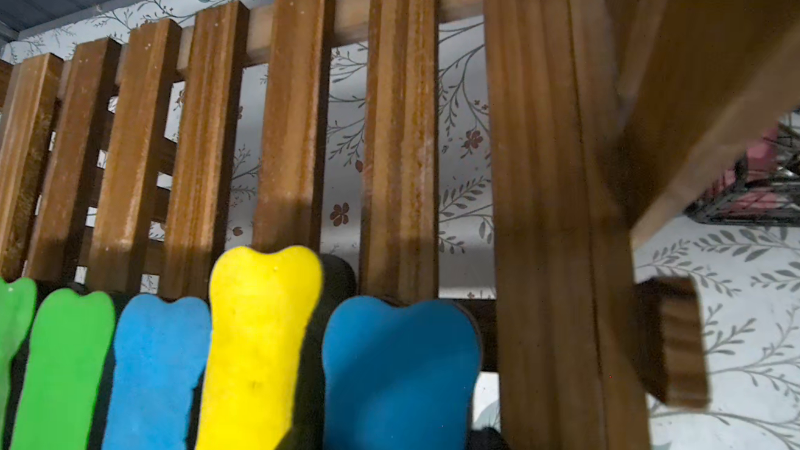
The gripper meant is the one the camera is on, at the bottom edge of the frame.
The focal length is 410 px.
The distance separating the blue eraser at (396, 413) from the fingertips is 1.3 cm.
